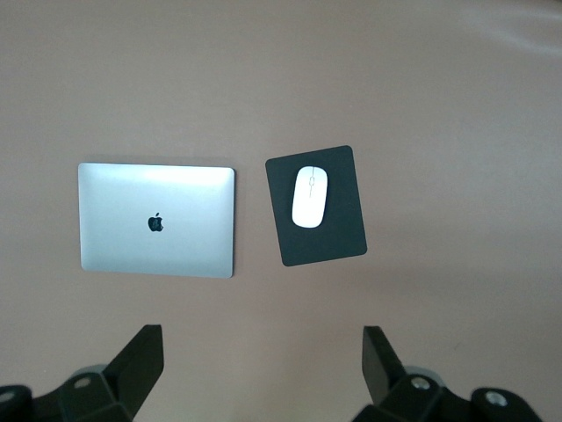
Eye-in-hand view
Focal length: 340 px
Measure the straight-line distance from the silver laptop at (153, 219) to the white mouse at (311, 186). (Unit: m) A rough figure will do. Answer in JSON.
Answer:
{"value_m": 0.31}
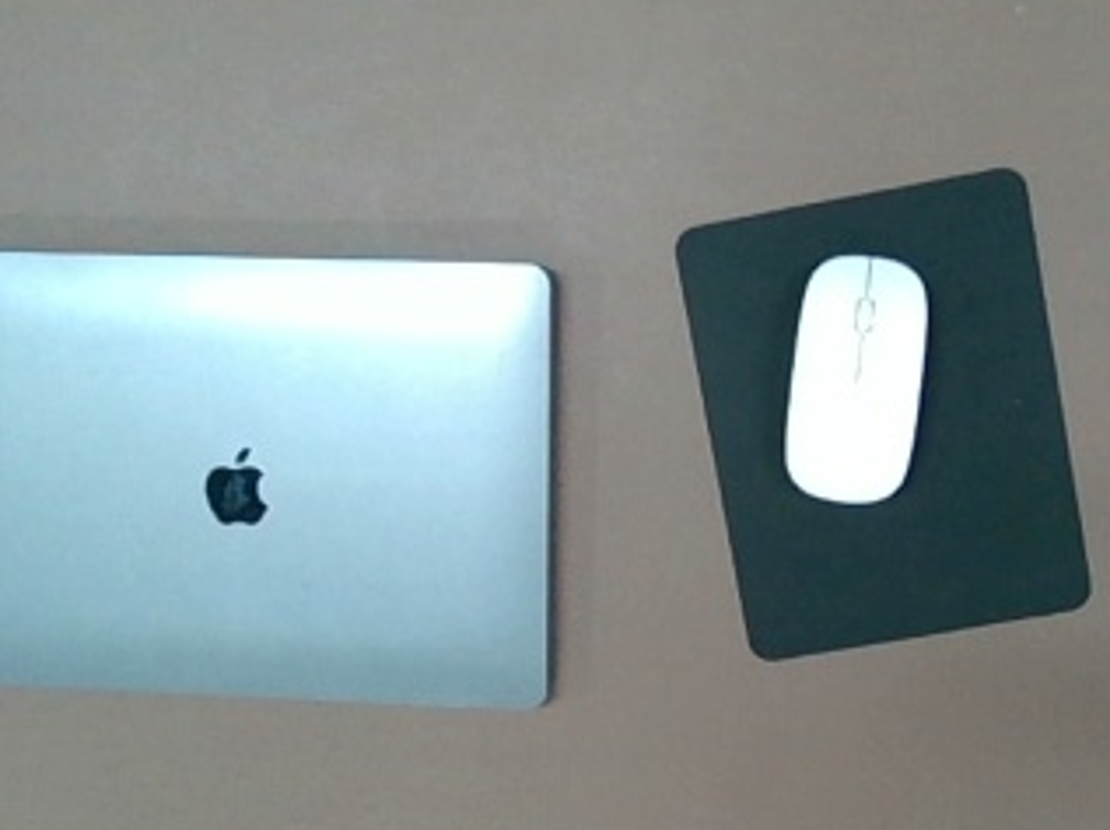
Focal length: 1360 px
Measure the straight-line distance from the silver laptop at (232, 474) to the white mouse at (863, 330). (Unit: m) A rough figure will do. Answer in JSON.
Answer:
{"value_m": 0.31}
